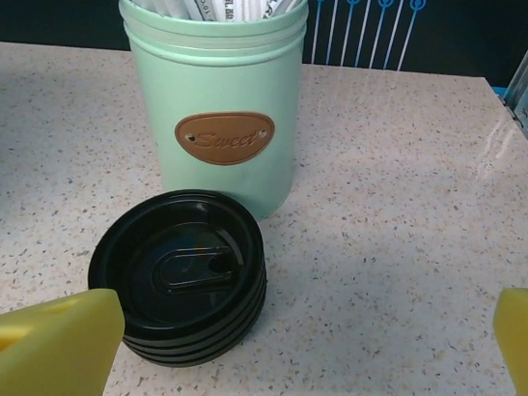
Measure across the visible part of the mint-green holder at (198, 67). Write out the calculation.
Physical span ≈ 9.2 cm
Opposite edges: (146, 103), (297, 108)
Apparent span = √((297 - 146)² + (108 - 103)²) = 151 px
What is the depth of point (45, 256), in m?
0.252
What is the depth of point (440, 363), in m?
0.225
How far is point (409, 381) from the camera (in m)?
0.217
